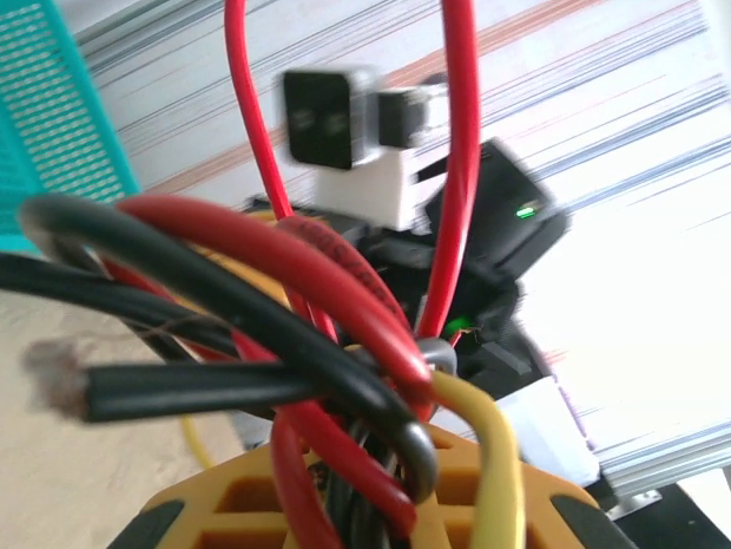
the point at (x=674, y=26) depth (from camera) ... 70.9 cm.
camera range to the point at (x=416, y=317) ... 19.3 cm.
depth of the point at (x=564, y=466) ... 40.2 cm.
